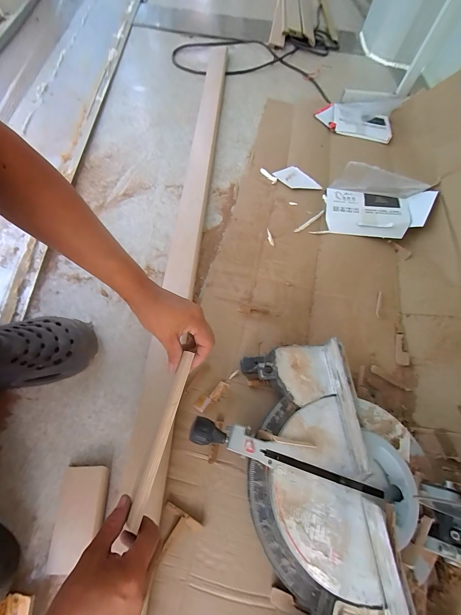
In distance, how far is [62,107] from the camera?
2.736 ft

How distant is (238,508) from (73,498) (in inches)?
10.13

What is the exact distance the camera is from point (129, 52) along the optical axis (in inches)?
42.89

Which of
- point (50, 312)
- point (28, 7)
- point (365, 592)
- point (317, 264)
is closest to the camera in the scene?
point (365, 592)

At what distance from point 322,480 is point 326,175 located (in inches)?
38.73

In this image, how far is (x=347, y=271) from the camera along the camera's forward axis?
655 millimetres

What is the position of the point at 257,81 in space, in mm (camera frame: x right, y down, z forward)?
(106, -878, 1074)

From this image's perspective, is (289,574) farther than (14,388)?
No

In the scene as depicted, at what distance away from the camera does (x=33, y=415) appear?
48.0cm

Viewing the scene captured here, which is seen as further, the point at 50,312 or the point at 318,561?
the point at 50,312

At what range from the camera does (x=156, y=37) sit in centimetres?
114.1

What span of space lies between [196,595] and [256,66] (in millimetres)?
1513

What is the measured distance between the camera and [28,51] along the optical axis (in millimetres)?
1050

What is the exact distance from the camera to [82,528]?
0.412 metres

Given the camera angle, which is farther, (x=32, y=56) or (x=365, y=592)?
(x=32, y=56)

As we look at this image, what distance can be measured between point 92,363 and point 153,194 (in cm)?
46.9

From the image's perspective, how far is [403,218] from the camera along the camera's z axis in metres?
0.670

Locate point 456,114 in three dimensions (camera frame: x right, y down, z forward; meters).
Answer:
(0.663, -0.567, 0.812)

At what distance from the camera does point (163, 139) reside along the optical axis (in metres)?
0.859

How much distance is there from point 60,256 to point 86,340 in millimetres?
245

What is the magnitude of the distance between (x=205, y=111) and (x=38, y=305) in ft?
2.743

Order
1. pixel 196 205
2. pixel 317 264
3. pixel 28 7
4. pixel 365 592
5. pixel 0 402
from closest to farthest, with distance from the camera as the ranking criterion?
1. pixel 365 592
2. pixel 0 402
3. pixel 317 264
4. pixel 196 205
5. pixel 28 7

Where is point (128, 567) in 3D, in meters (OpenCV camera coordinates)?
(-0.107, 0.272, 0.289)
